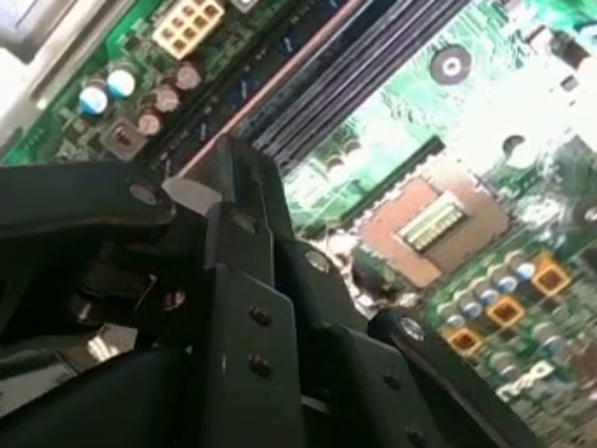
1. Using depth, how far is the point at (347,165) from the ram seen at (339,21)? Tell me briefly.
Around 65 mm, point to point.
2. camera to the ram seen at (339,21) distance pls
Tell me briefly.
About 159 mm from the camera.
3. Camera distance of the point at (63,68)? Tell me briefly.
About 200 mm from the camera.
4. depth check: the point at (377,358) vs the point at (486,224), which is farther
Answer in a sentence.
My answer is the point at (486,224).
